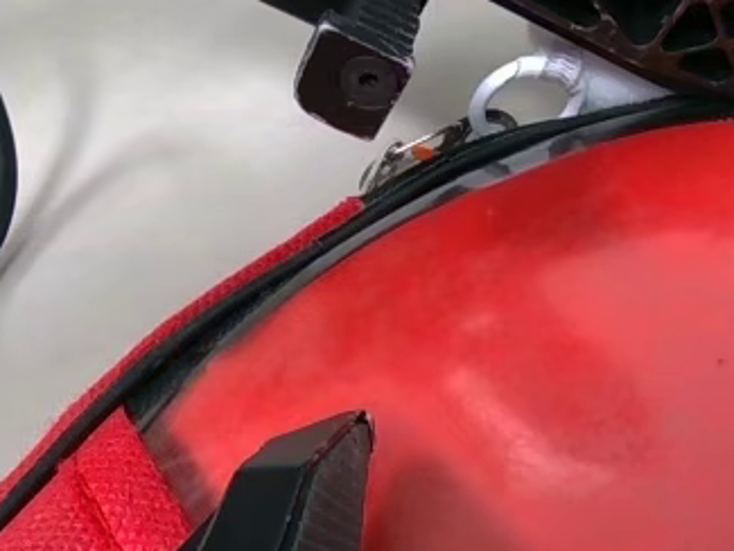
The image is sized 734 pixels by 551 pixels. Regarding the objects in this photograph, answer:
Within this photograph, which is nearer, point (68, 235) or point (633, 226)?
point (633, 226)

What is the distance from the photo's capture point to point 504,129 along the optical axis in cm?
15.1

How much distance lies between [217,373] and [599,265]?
0.057 metres

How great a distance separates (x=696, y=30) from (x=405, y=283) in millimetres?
59

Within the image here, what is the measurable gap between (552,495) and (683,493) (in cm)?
1.6

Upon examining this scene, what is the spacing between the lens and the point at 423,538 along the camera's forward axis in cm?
10.6

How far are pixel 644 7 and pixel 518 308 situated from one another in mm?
49

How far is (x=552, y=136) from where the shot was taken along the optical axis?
0.146 metres

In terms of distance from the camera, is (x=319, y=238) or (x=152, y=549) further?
(x=319, y=238)

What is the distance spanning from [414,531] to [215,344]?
0.043 m

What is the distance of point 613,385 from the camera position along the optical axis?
0.116 metres

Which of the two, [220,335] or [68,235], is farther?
[68,235]

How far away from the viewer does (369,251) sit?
138 millimetres

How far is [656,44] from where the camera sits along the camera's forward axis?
5.27 inches

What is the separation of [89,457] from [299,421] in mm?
26

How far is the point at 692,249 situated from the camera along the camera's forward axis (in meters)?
0.126

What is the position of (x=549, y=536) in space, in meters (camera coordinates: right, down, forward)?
(0.022, 0.031, 0.103)

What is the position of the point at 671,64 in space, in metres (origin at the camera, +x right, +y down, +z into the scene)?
(0.047, -0.033, 0.137)

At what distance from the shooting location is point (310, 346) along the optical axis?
12.9cm

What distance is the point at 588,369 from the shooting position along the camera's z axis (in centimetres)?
11.8

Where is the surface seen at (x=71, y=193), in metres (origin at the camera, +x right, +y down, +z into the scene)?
(-0.059, -0.016, 0.192)
